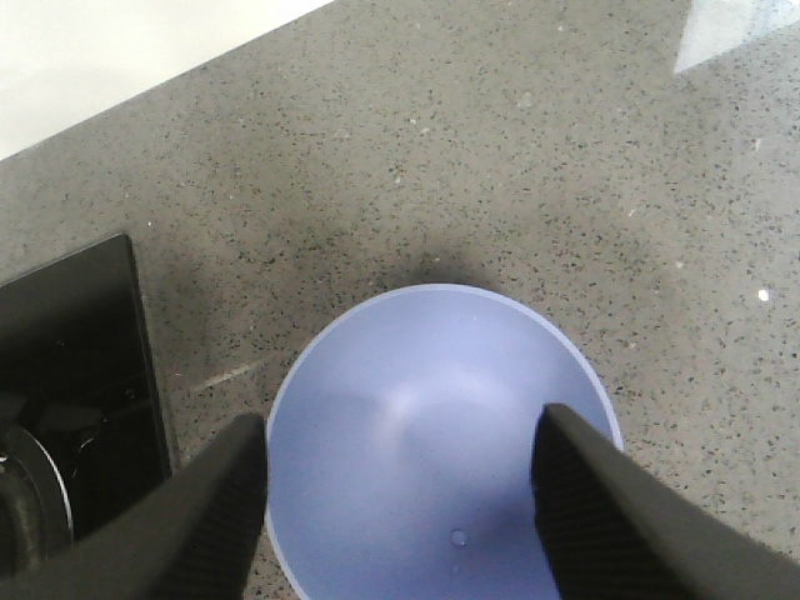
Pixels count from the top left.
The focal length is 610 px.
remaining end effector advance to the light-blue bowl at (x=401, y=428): 17.6 cm
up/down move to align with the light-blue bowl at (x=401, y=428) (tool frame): 11.1 cm down
